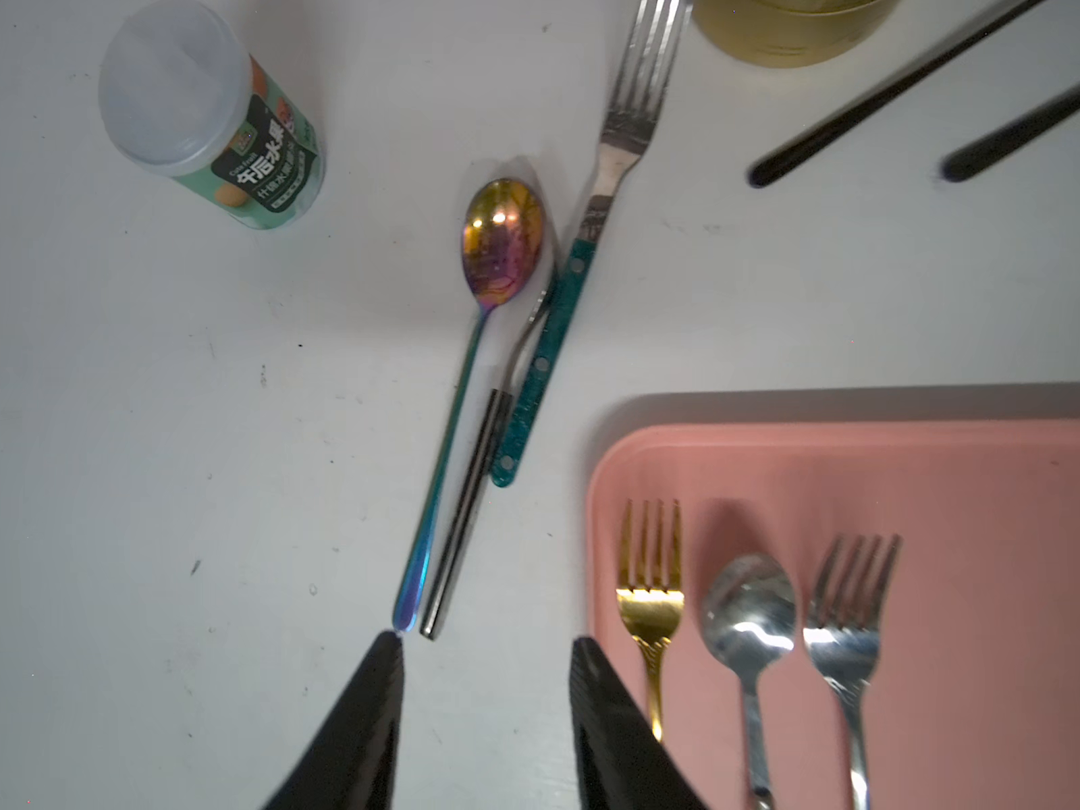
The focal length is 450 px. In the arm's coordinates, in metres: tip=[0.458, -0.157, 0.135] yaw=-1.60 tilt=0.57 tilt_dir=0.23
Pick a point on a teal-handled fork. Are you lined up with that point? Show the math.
Teal-handled fork: at (545, 351)
Where the gripper would land: (532, 531)
Gap right in the image ≈ 0.007 m
Gap up in the image ≈ 0.079 m
Image right, in the arm's axes = (cos(yaw), sin(yaw)) = (cos(-1.60), sin(-1.60)) = (-0.029, -1.000)
Image up, in the arm's axes = (-sin(yaw), cos(yaw)) = (1.000, -0.029)
Move = gap right × image right + gap up × image up = 0.007 × (-0.029, -1.000) + 0.079 × (1.000, -0.029) = (0.079, -0.009) m
Target = tip + move = (0.458, -0.157) + (0.079, -0.009) = (0.537, -0.166) m
Distance to move = √(0.079² + (-0.009)²) = 0.080 m
Lined up (within 0.02 m)? 0.080 ≥ 0.02, so no
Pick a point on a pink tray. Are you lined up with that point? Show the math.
Pink tray: at (971, 491)
Where the gripper would land: (532, 531)
Gap right in the image ≈ 0.177 m
Gap up in the image ≈ 0.021 m
Image right, in the arm's axes = (cos(yaw), sin(yaw)) = (cos(-1.60), sin(-1.60)) = (-0.029, -1.000)
Image up, in the arm's axes = (-sin(yaw), cos(yaw)) = (1.000, -0.029)
Move = gap right × image right + gap up × image up = 0.177 × (-0.029, -1.000) + 0.021 × (1.000, -0.029) = (0.016, -0.178) m
Target = tip + move = (0.458, -0.157) + (0.016, -0.178) = (0.474, -0.335) m
Distance to move = √(0.016² + (-0.178)²) = 0.179 m
Lined up (within 0.02 m)? 0.179 ≥ 0.02, so no
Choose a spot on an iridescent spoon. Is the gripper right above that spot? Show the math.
Iridescent spoon: at (503, 241)
Where the gripper would land: (532, 531)
Gap right in the image ≈ -0.012 m
Gap up in the image ≈ 0.126 m
Image right, in the arm's axes = (cos(yaw), sin(yaw)) = (cos(-1.60), sin(-1.60)) = (-0.029, -1.000)
Image up, in the arm's axes = (-sin(yaw), cos(yaw)) = (1.000, -0.029)
Move = gap right × image right + gap up × image up = -0.012 × (-0.029, -1.000) + 0.126 × (1.000, -0.029) = (0.126, 0.008) m
Target = tip + move = (0.458, -0.157) + (0.126, 0.008) = (0.584, -0.149) m
Distance to move = √(0.126² + 0.008²) = 0.126 m
Lined up (within 0.02 m)? 0.126 ≥ 0.02, so no
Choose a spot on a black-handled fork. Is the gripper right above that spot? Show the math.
Black-handled fork: at (468, 505)
Where the gripper would land: (532, 531)
Gap right in the image ≈ -0.031 m
Gap up in the image ≈ 0.011 m
Image right, in the arm's axes = (cos(yaw), sin(yaw)) = (cos(-1.60), sin(-1.60)) = (-0.029, -1.000)
Image up, in the arm's axes = (-sin(yaw), cos(yaw)) = (1.000, -0.029)
Move = gap right × image right + gap up × image up = -0.031 × (-0.029, -1.000) + 0.011 × (1.000, -0.029) = (0.012, 0.031) m
Target = tip + move = (0.458, -0.157) + (0.012, 0.031) = (0.470, -0.126) m
Distance to move = √(0.012² + 0.031²) = 0.033 m
Lined up (within 0.02 m)? 0.033 ≥ 0.02, so no
